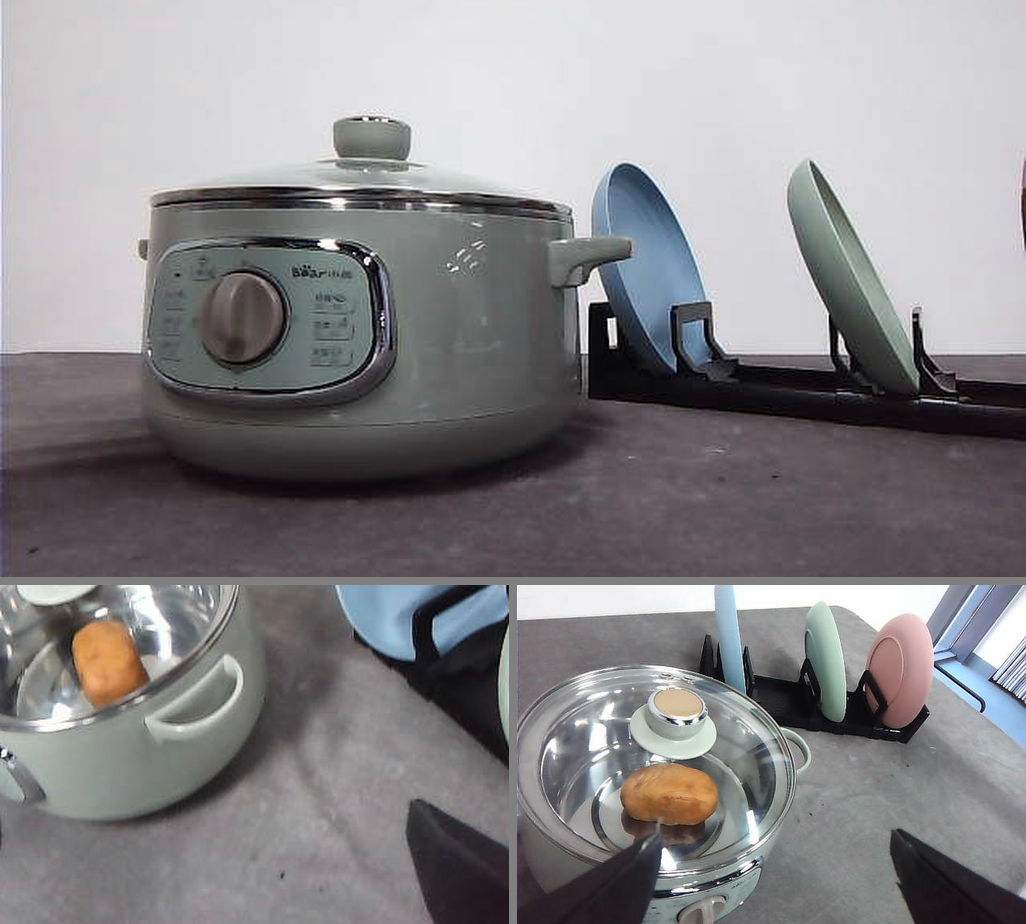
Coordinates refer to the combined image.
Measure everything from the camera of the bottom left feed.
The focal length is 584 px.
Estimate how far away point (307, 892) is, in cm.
39.4
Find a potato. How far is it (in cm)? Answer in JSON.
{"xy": [105, 663], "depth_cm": 45.0}
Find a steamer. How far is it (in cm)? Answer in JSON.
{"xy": [103, 721], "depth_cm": 35.9}
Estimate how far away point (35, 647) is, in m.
0.50
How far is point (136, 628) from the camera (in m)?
0.52
